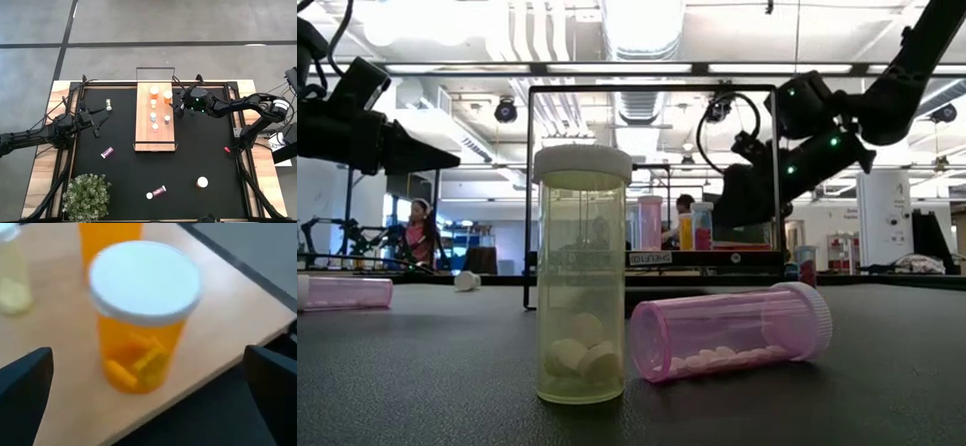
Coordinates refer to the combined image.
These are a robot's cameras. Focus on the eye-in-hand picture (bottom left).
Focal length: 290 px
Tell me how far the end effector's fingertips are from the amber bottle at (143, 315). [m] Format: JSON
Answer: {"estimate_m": 0.020}
